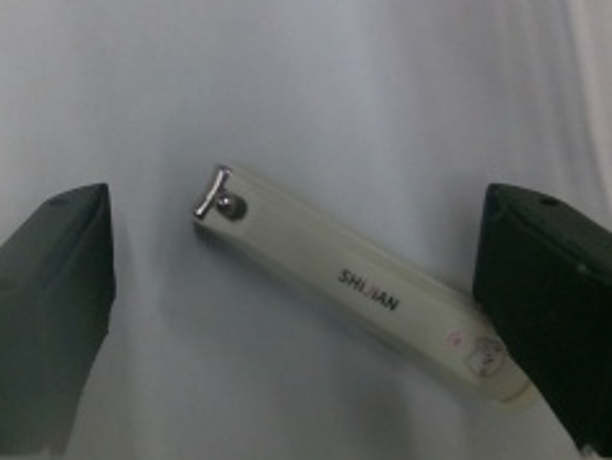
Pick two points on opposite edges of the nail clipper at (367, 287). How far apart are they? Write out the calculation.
Actual size ≈ 1.3 cm
Endpoints: (352, 315), (389, 252)
Size in pixels = √((389 − 352)² + (315 − 252)²) = 73 px
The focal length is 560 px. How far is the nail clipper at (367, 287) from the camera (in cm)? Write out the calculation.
Depth = focal length × actual size / size in pixels = 560 × 1.3 / 73 = 10.0 cm
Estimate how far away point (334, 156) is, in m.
0.11
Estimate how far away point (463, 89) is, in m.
0.11
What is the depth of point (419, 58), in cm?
10.9
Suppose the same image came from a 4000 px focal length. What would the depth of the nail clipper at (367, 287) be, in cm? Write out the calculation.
Depth = focal length × actual size / size in pixels = 4000 × 1.3 / 73 = 71.2 cm
